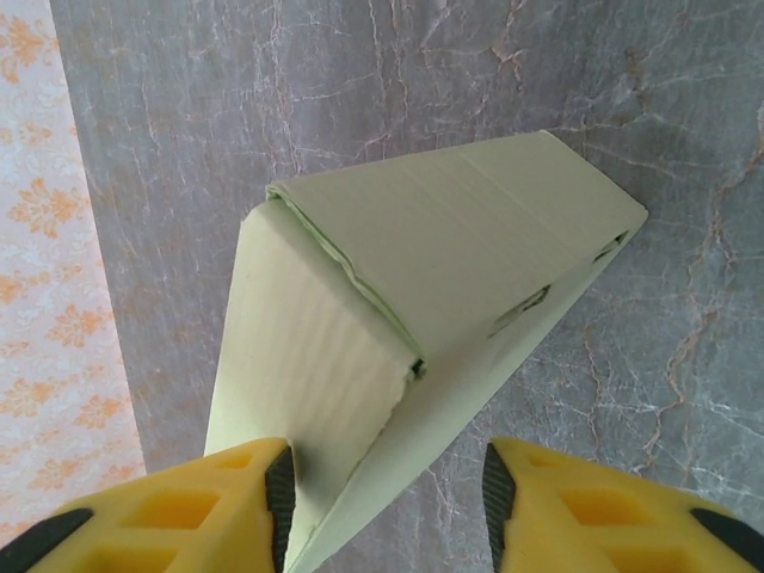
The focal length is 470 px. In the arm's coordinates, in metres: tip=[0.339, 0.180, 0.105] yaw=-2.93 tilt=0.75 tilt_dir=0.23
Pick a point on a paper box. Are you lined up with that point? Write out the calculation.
Paper box: pixel (396, 285)
Spot straight below the gripper: (388, 458)
Gap right in the picture: about 0.002 m
Gap up in the picture: about 0.039 m
Picture right, in the arm's axes = (cos(yaw), sin(yaw)) = (cos(-2.93), sin(-2.93)) = (-0.978, -0.210)
Picture up, in the arm's axes = (-sin(yaw), cos(yaw)) = (0.210, -0.978)
Move = gap right * picture right + gap up * picture up = 0.002 * (-0.978, -0.210) + 0.039 * (0.210, -0.978) = (0.006, -0.039) m
Target = tip + move = (0.339, 0.180) + (0.006, -0.039) = (0.345, 0.141) m
Distance to move = sqrt(0.006^2 + (-0.039)^2) = 0.039 m
Lined up (within 0.02 m)? 0.039 >= 0.02, so no
